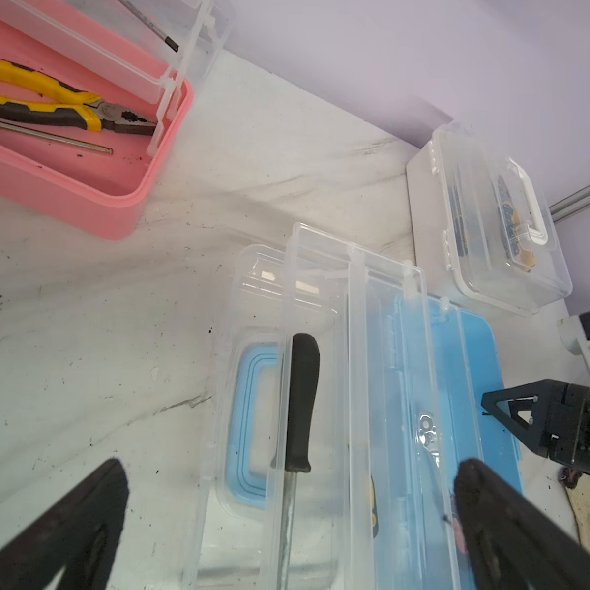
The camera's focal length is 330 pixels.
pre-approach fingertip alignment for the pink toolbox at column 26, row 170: 18.7 cm to the left, 5.4 cm up
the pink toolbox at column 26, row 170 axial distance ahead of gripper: 17.8 cm
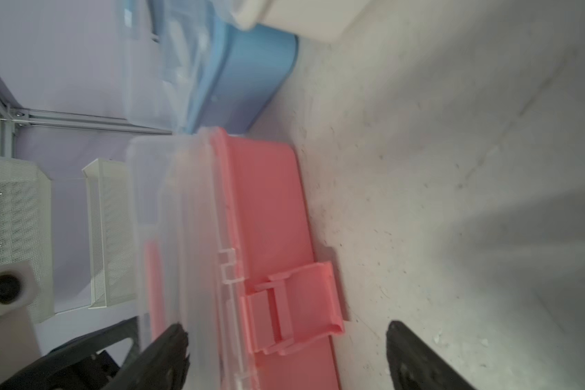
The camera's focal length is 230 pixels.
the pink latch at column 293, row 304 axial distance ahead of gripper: 5.1 cm
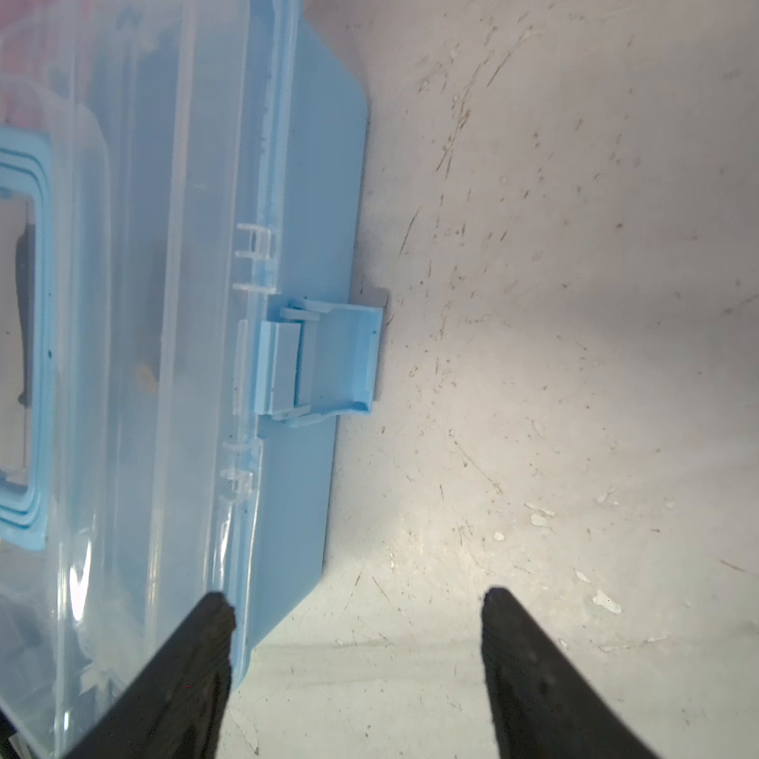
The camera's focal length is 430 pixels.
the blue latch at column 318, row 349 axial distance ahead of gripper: 9.2 cm
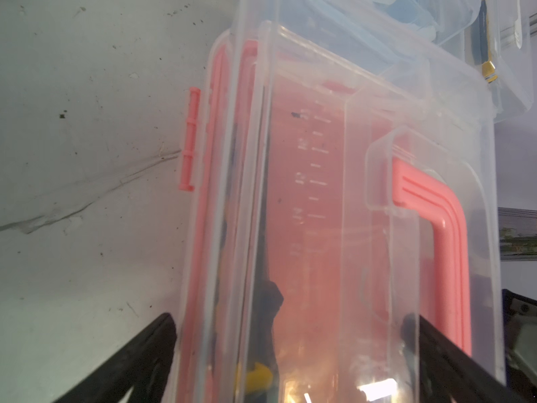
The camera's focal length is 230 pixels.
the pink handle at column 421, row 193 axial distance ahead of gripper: 2.6 cm
